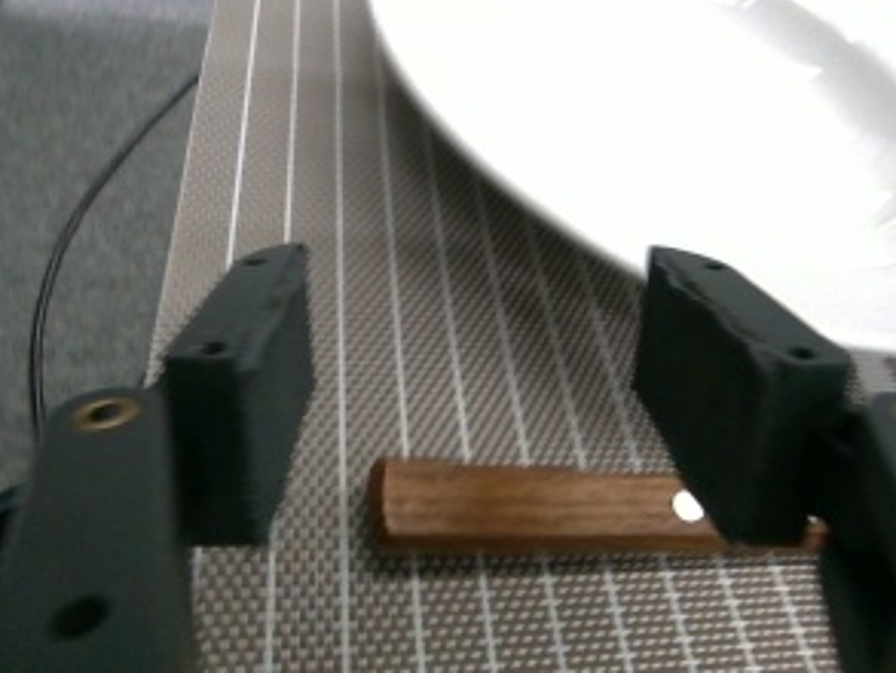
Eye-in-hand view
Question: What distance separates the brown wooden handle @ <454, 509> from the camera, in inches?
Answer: 4.6 in

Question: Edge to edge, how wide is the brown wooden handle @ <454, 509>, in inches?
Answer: 0.6 in

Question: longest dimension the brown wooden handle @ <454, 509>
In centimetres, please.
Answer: 5.8 cm

